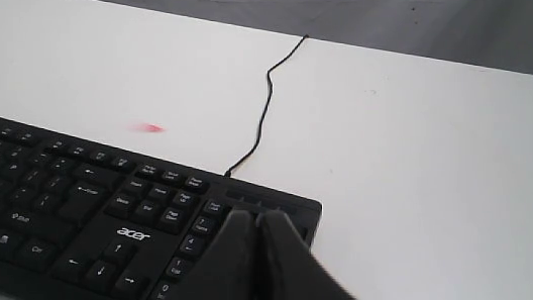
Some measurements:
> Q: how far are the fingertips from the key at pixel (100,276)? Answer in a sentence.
The straight-line distance between the gripper tips and the key at pixel (100,276) is 0.201m.
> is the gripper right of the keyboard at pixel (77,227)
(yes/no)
Yes.
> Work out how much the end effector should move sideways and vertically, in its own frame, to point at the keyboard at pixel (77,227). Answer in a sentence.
The in-plane displacement from the gripper axis to the keyboard at pixel (77,227) amounts to 0.112m left and 0.097m down.
